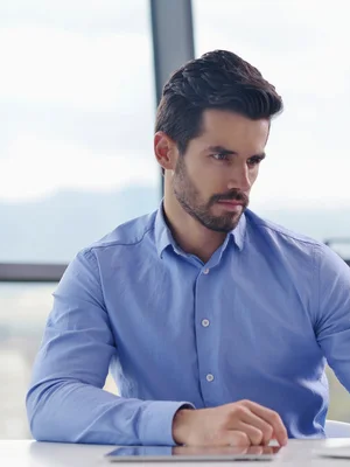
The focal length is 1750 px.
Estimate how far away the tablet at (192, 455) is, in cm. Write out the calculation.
Endpoints: (106, 454), (277, 454)
Actual span ≈ 22.8 cm
Span in pixels = 277 − 106 = 171 px
Depth = focal length × actual span ÷ span in pixels = 1750 × 22.8 ÷ 171 = 233.3 cm
